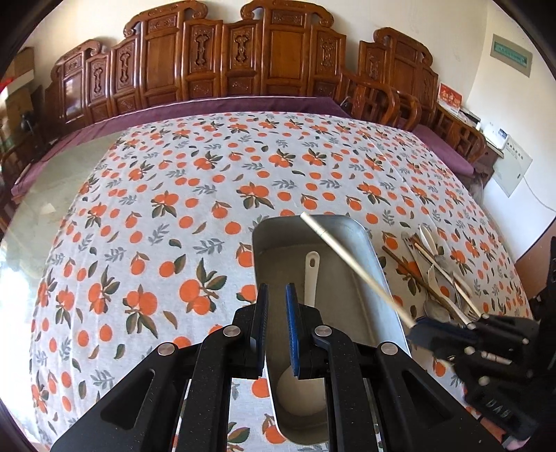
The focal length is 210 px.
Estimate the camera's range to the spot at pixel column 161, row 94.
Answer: Close to 0.877 m.
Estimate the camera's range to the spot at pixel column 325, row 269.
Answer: Close to 0.244 m.
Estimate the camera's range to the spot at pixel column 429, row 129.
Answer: Close to 1.055 m.
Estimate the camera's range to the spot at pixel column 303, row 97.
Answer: Close to 1.002 m.
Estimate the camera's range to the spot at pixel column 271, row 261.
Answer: Close to 0.244 m.
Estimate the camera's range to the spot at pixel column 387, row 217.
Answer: Close to 0.313 m.
